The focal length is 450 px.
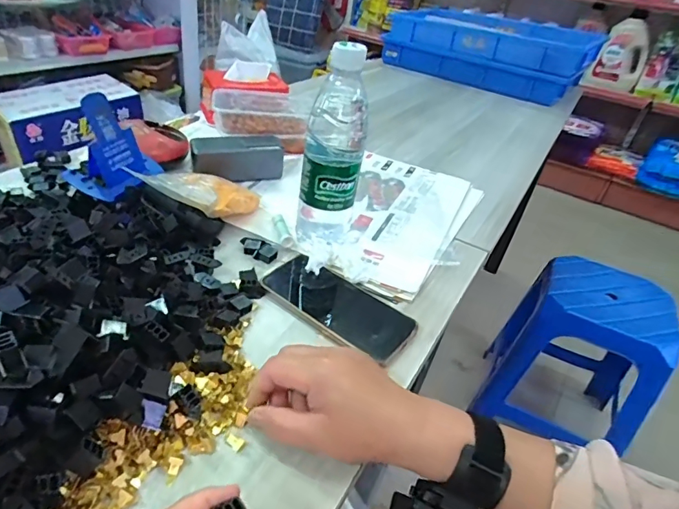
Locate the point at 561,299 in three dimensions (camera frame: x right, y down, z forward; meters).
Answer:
(0.481, 0.098, 1.031)

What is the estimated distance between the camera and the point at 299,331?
1.439 ft

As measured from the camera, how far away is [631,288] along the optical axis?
1105 mm

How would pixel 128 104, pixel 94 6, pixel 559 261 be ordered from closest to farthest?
pixel 559 261 → pixel 128 104 → pixel 94 6

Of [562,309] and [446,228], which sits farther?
[562,309]

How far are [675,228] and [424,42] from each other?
5.636ft

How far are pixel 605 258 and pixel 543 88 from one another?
132.2 centimetres

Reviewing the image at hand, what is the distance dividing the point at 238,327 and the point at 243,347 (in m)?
0.025

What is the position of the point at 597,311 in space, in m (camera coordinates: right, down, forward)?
(0.543, 0.121, 1.006)

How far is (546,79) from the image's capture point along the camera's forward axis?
1.203 meters

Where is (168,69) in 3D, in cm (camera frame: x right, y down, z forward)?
(-79.9, -86.1, 203.2)

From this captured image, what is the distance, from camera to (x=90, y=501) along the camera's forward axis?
27.3 centimetres

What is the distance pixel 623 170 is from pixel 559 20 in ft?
2.733

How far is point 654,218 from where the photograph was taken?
2.310 meters

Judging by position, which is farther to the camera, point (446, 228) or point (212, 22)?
point (212, 22)

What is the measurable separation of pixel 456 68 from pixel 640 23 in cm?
119.6

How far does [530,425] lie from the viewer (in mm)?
1144

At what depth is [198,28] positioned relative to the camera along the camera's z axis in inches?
81.41

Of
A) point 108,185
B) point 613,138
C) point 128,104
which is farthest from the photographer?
point 613,138

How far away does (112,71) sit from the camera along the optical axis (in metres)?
1.820

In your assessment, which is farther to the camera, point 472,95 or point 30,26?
point 30,26

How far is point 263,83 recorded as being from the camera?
82.0cm

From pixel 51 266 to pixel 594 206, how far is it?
8.276 ft
